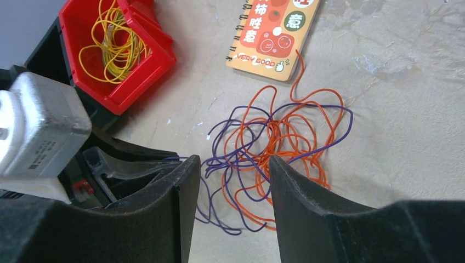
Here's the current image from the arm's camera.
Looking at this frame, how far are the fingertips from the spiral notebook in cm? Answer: approximately 16.7 centimetres
